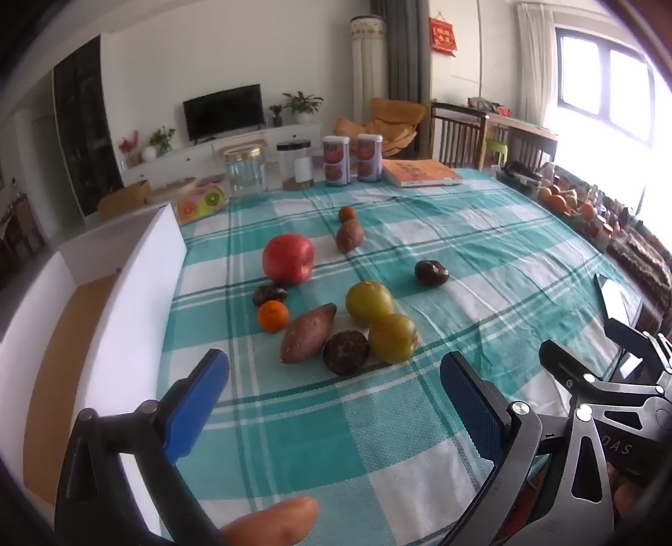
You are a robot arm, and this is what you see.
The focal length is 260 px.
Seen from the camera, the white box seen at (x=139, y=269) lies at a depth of 23.8 centimetres.
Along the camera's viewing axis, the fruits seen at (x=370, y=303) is 26.2 centimetres out.
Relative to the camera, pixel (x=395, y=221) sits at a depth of 46.6 centimetres.
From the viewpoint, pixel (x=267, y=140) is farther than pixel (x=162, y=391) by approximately 218.6 centimetres.
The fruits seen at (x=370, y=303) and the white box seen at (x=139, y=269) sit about 26.4 centimetres from each other.
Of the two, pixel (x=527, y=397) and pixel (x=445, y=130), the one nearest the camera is pixel (x=527, y=397).
